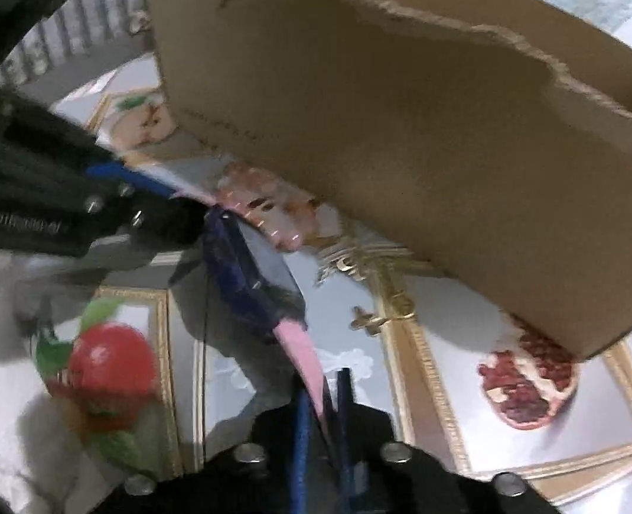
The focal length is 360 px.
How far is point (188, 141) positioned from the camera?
22.8 cm

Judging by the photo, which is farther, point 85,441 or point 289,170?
point 289,170

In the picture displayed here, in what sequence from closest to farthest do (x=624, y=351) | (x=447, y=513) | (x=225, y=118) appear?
(x=447, y=513) → (x=624, y=351) → (x=225, y=118)

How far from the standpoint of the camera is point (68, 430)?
115 mm

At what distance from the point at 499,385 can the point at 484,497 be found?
82mm

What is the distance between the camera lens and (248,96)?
0.591 ft

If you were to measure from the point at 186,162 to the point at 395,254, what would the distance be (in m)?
0.139

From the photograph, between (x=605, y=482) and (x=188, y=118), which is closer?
(x=605, y=482)

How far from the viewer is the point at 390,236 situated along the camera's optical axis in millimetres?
181

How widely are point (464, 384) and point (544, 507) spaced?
0.082 metres

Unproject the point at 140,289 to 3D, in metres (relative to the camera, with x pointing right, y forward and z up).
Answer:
(-0.080, 0.153, -0.013)

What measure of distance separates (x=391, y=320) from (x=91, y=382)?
13.2 centimetres

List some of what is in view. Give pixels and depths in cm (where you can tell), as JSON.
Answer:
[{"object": "box", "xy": [436, 154]}, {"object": "watch case", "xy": [253, 271], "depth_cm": 12.0}]

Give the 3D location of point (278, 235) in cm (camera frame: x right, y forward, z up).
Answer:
(-1.8, 17.5, 1.1)

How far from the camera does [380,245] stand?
179mm

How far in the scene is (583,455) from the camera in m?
0.109

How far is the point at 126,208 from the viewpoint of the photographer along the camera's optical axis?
0.400ft

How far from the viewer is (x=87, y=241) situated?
12.0 centimetres
